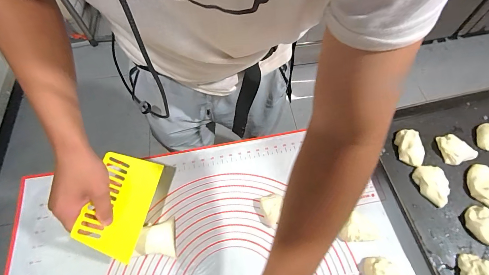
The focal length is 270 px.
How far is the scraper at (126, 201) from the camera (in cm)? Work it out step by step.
Endpoints: (140, 158), (99, 252)
Physical size ≈ 16.3 cm
Size in pixels = √((140 - 99)² + (252 - 158)²) = 103 px
Depth = focal length × physical size / size in pixels = 270 × 16.3 / 103 = 42.7 cm
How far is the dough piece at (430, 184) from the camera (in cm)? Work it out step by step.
Endpoints: (420, 165), (443, 207)
Physical size ≈ 9.6 cm
Size in pixels = √((443 - 420)² + (207 - 165)²) = 48 px
Depth = focal length × physical size / size in pixels = 270 × 9.6 / 48 = 54.0 cm
